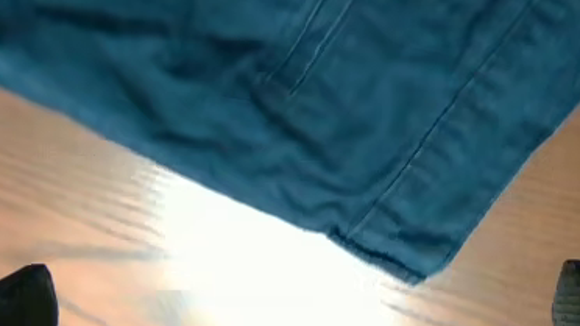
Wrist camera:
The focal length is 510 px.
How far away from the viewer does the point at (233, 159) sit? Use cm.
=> It's about 25.4 cm away.
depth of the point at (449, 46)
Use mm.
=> 210 mm.
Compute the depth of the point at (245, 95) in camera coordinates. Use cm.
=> About 24.1 cm.
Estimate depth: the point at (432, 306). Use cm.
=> The depth is 28.1 cm.
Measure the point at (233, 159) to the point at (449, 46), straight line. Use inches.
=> It comes to 4.6 in.
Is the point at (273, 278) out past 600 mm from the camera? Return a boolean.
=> False
